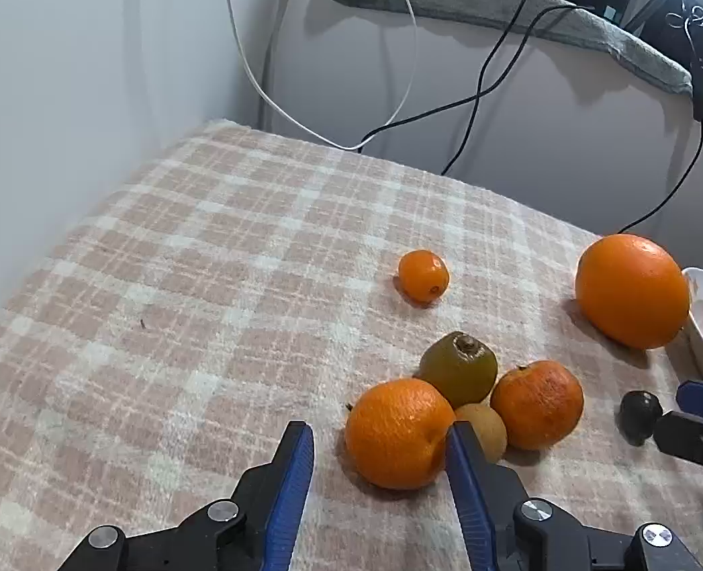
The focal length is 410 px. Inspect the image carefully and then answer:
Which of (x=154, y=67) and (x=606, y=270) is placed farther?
(x=154, y=67)

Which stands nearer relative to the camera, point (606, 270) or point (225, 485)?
point (225, 485)

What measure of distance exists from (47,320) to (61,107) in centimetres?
10.7

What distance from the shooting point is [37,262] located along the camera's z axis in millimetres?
172

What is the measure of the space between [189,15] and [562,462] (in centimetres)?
35.9

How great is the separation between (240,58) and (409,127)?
0.21 meters

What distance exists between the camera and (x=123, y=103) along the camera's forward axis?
212 millimetres

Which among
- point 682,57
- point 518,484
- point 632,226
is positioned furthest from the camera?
point 632,226

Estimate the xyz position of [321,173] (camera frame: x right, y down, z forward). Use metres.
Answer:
(-0.022, -0.080, 0.287)

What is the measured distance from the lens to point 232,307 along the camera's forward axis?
179 mm

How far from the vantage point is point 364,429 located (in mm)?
121

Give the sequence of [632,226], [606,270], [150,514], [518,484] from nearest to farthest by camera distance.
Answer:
[518,484] → [150,514] → [606,270] → [632,226]

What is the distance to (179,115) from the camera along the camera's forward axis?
0.29 metres

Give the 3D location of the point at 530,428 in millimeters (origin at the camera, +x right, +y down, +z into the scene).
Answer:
(66, 52, 136)

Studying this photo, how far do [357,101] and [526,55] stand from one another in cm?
19.8

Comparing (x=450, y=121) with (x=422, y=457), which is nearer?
(x=422, y=457)

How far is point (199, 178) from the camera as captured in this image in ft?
0.83

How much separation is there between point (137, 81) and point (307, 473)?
25.3 cm

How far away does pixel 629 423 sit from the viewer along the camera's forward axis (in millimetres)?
161

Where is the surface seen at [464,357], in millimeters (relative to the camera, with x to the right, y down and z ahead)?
(43, 27, 151)

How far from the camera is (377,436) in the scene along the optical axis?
0.12 metres

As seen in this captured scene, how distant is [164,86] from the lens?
252 millimetres

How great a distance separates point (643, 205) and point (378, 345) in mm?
477
